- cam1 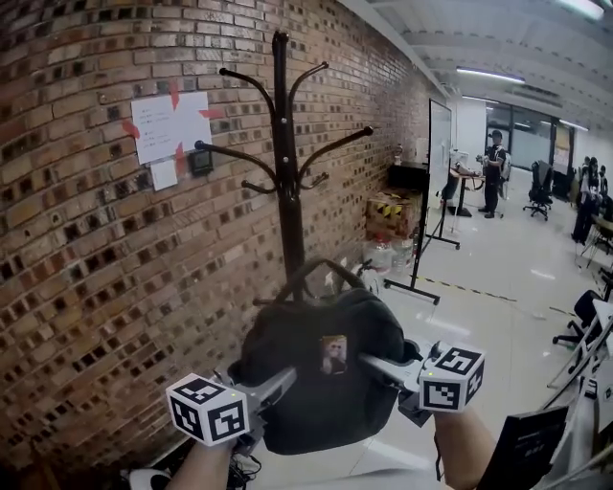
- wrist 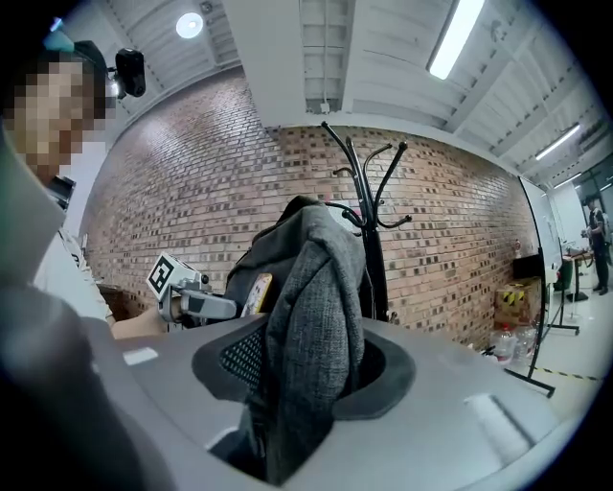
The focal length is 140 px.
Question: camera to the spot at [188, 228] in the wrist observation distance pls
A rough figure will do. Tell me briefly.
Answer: The camera is 92 cm from the spot at [188, 228] in the wrist observation.

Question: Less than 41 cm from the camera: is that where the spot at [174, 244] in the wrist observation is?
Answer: Nope

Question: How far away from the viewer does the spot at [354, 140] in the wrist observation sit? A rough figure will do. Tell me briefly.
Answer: Its depth is about 102 cm.

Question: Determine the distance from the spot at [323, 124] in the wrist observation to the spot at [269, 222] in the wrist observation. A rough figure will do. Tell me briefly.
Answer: Estimated: 64 cm.

